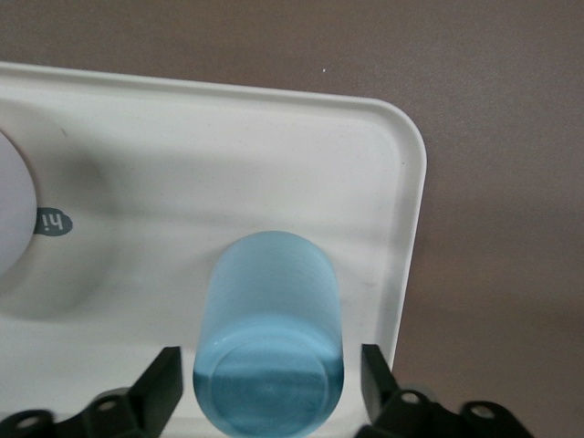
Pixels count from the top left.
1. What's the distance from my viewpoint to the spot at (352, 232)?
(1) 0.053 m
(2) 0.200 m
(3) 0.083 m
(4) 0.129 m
2
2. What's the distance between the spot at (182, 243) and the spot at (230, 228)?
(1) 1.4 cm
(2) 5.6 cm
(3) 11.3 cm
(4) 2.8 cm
4
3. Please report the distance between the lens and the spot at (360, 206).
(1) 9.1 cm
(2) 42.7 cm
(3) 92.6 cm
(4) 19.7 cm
4
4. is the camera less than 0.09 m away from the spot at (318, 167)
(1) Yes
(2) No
2
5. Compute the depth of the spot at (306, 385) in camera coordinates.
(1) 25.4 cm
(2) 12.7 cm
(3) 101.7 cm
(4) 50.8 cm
2
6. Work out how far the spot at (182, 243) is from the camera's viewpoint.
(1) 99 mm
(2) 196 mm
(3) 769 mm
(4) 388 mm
2
